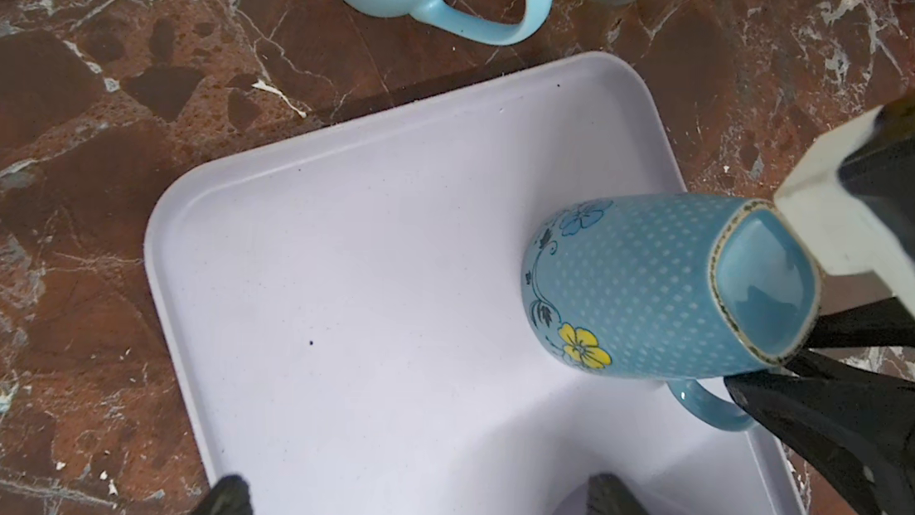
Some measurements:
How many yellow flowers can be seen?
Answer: One
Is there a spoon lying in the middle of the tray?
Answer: No, there isn't
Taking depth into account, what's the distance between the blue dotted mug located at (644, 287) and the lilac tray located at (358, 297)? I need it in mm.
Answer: 122
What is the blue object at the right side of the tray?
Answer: A dotted mug
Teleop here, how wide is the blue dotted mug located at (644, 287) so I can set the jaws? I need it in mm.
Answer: 77
